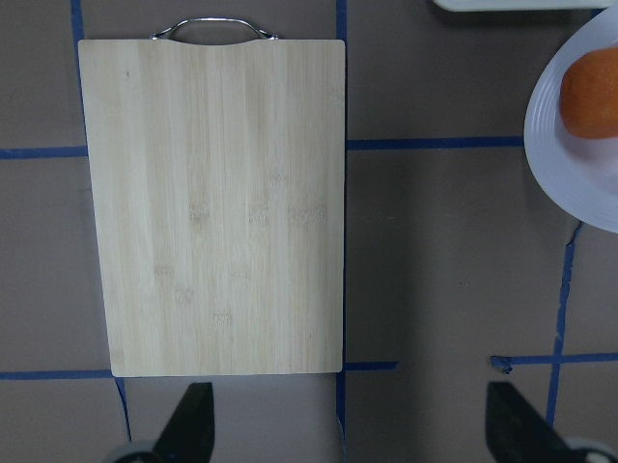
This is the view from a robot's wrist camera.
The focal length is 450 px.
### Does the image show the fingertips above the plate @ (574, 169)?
no

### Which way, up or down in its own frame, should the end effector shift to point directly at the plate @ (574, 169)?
up

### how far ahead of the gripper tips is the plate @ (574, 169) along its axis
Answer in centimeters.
29.6cm

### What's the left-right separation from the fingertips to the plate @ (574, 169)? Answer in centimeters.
24.5cm to the right

